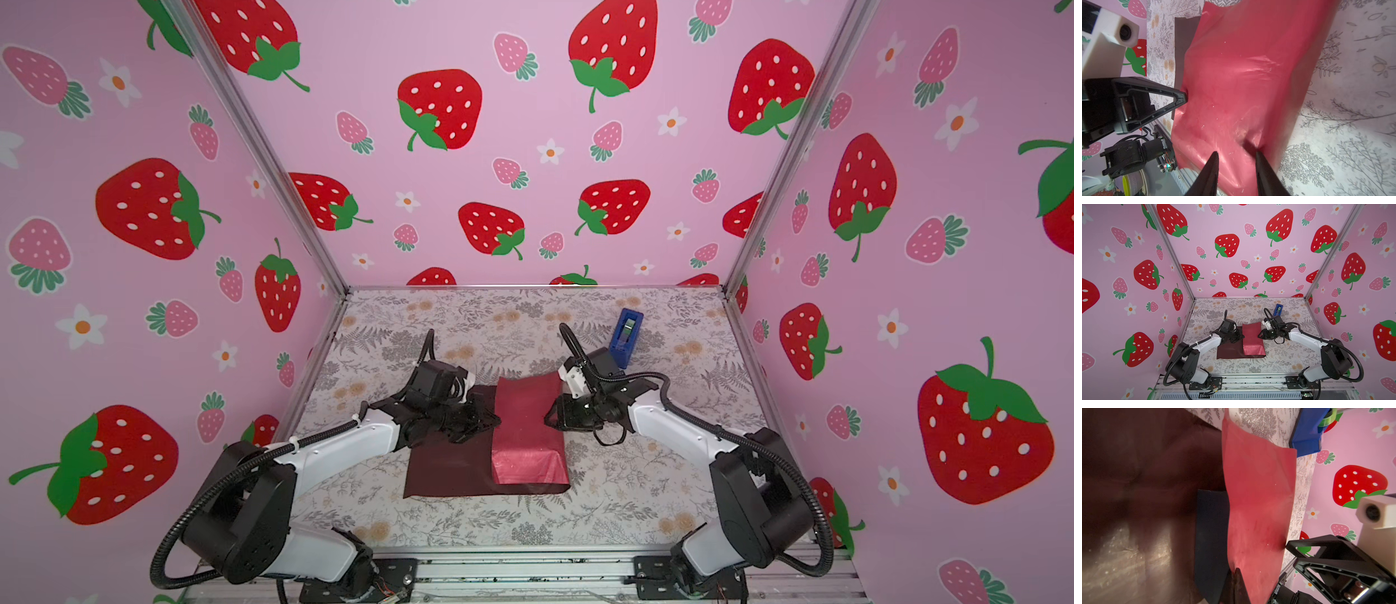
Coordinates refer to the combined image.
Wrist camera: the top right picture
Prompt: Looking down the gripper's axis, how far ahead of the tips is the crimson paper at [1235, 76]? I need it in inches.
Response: Roughly 1.5 in.

